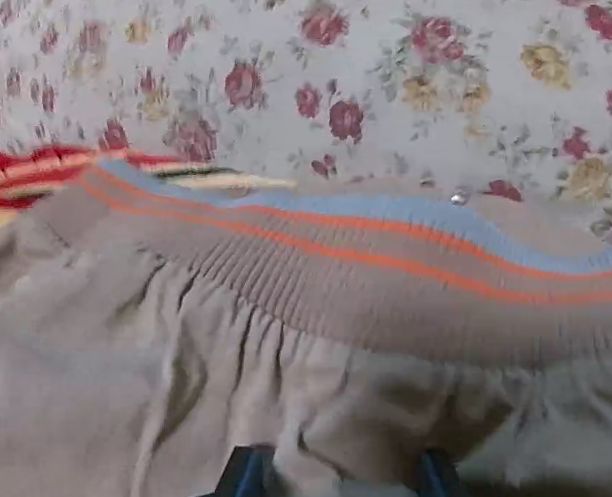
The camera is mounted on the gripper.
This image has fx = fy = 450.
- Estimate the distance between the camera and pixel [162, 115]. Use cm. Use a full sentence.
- The camera sees pixel [162, 115] at a depth of 28.0 cm.
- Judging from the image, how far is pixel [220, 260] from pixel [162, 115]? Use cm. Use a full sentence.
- Between pixel [220, 260] and pixel [162, 115], the distance is 17.5 cm.
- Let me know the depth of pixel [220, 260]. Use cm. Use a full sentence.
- The depth at pixel [220, 260] is 14.9 cm.
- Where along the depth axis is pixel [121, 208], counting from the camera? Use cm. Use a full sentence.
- The distance between the lens and pixel [121, 208] is 18.8 cm.
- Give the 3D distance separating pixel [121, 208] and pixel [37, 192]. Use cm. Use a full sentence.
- The Euclidean distance from pixel [121, 208] to pixel [37, 192] measures 17.8 cm.
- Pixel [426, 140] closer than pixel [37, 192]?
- yes
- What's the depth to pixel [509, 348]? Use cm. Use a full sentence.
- The camera's distance to pixel [509, 348] comes out to 11.4 cm.
